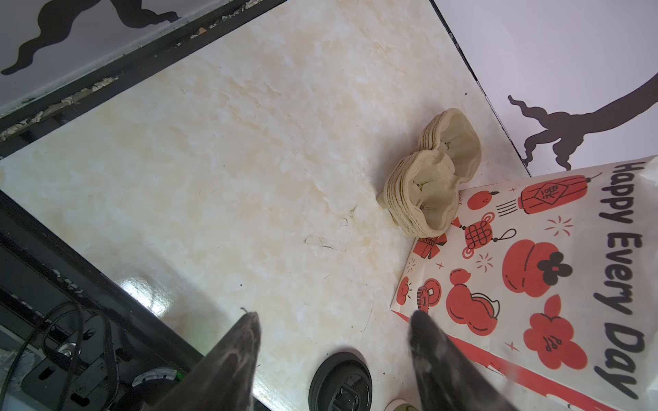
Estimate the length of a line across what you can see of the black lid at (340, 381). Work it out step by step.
Physical span ~ 8.1 cm
Endpoints: (312, 381), (371, 381)
Apparent span = 371 - 312 = 59 px
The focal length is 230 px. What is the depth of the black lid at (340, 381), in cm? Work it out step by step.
Distance = focal length * physical span / apparent span = 230 * 8.1 / 59 = 31.6 cm
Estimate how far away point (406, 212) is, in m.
0.314
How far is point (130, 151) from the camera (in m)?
0.248
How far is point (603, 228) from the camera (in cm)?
20.0
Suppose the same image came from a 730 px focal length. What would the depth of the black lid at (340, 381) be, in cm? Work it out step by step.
Distance = focal length * physical span / apparent span = 730 * 8.1 / 59 = 100.2 cm
